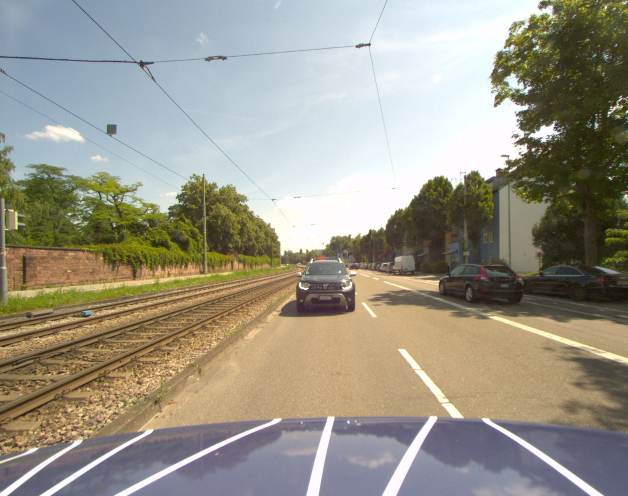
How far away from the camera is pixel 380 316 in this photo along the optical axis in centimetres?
866

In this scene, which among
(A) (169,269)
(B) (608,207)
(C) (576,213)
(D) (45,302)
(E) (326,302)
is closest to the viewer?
(E) (326,302)

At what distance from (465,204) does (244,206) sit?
47.4 metres

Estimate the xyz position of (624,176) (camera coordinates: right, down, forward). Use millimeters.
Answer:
(14759, -3370, 13703)

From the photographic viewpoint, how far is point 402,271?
40.2 meters

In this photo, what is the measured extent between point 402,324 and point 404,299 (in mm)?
5220

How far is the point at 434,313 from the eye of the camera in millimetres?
8840

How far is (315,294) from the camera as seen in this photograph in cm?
851

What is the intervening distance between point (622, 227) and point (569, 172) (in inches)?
388

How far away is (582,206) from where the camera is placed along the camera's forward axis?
606 inches

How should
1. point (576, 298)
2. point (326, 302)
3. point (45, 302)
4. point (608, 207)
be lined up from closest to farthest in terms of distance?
point (326, 302), point (45, 302), point (576, 298), point (608, 207)

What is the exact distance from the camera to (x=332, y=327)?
7.43m

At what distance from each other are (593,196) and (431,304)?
11.0 m

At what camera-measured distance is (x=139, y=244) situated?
25.7 meters

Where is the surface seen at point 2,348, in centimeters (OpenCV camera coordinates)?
(-589, 194, 601)

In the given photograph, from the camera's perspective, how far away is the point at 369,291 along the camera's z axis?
16296mm

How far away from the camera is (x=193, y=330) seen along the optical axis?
286 inches

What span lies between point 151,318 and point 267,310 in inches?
139

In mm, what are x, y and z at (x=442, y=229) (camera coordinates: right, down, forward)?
(17260, -2468, 39448)

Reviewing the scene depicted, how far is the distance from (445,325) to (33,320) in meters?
11.3

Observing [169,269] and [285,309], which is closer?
[285,309]
